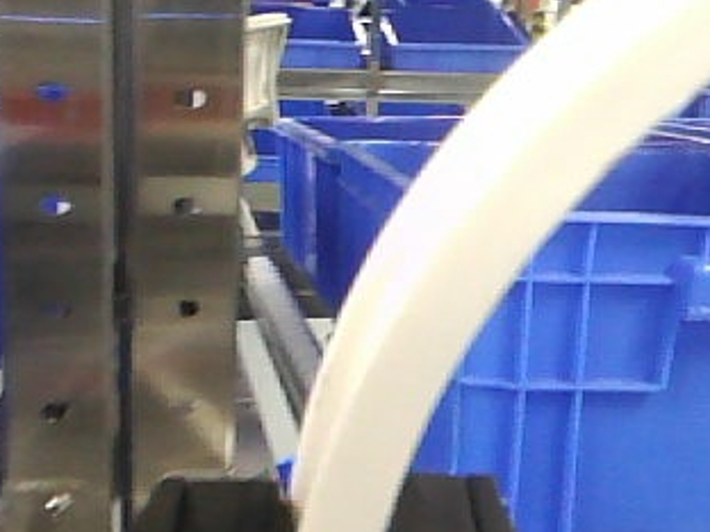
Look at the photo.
Q: Determine whether the point at (558, 173) is located at a distance greater than 3.7 centimetres from the camera.
A: yes
Q: Camera distance of the point at (677, 155) (centimetres)?
A: 95.7
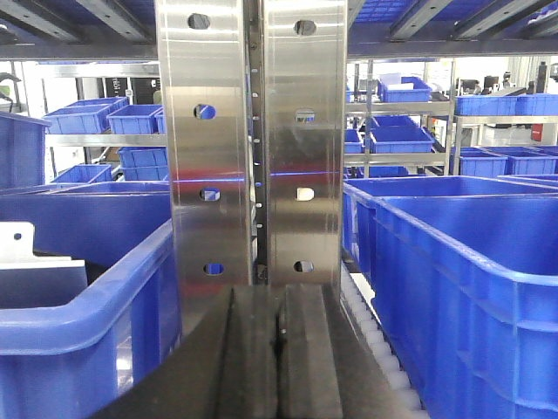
Q: Determine whether the point at (315, 309) is located at a distance greater than 6 centimetres from the camera.
A: yes
Q: Camera distance of the point at (493, 305) (centimetres)?
A: 27.2
